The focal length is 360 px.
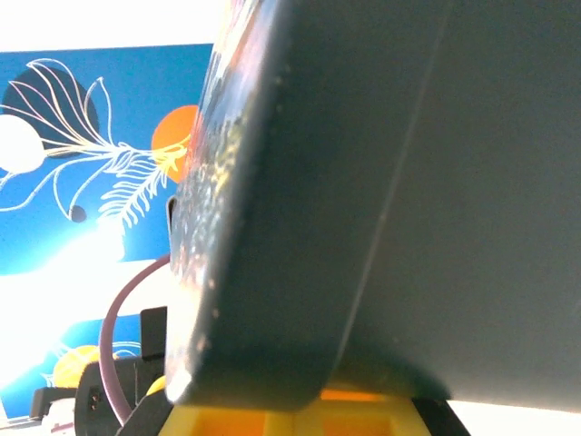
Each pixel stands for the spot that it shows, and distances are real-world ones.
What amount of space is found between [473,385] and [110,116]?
72.9 centimetres

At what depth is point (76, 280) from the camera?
29.07 inches

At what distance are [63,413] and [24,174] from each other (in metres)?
0.493

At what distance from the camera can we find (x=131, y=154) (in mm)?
683

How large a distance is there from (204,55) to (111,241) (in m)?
0.411

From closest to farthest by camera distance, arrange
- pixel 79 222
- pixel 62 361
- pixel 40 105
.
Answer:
1. pixel 40 105
2. pixel 79 222
3. pixel 62 361

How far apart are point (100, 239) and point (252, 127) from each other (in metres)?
0.774

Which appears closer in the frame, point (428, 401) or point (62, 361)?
point (428, 401)

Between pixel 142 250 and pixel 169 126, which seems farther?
pixel 142 250

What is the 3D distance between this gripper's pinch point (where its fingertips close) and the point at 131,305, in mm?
764

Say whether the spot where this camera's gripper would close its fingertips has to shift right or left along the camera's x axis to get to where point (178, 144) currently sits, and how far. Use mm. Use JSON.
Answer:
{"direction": "left", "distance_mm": 214}

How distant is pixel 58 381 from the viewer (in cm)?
80.3

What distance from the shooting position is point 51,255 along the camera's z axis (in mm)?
715

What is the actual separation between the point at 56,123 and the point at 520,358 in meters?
0.771

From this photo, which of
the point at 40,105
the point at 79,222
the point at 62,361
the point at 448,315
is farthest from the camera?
the point at 62,361

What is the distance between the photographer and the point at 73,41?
0.612 metres

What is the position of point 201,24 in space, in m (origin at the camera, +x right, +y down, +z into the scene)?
(-0.154, -0.346, 0.635)

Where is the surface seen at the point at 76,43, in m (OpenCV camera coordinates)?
(-0.367, -0.302, 0.613)

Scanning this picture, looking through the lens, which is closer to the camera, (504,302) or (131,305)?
(504,302)

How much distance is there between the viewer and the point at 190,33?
2.089ft

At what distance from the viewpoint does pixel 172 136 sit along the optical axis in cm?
68.5

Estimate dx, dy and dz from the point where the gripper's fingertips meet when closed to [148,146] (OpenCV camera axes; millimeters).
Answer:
(-270, -169, 590)

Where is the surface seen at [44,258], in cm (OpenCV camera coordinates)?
(-49.3, 8.5, 71.4)

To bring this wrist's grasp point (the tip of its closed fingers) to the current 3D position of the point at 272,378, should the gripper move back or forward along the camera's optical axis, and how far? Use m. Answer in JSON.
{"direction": "back", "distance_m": 0.040}

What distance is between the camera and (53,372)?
79.3 cm

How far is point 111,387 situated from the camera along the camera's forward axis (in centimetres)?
18.7
